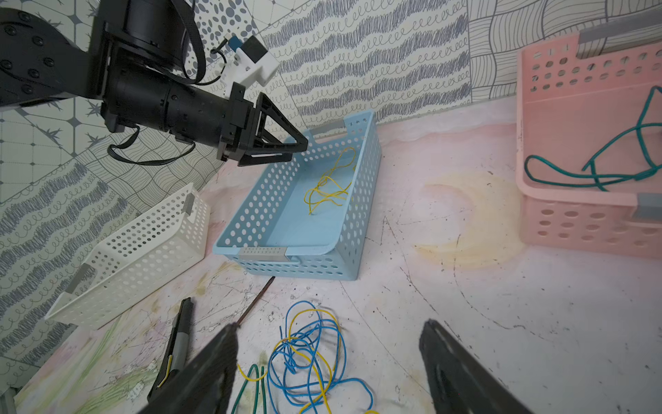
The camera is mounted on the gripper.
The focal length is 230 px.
Estimate how much forward motion is left before the fingertips draw even with the blue basket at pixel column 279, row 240. I need it in mm. Number only.

281

Is the blue basket located on the left relative to the gripper in this image? Reply YES or NO.

YES

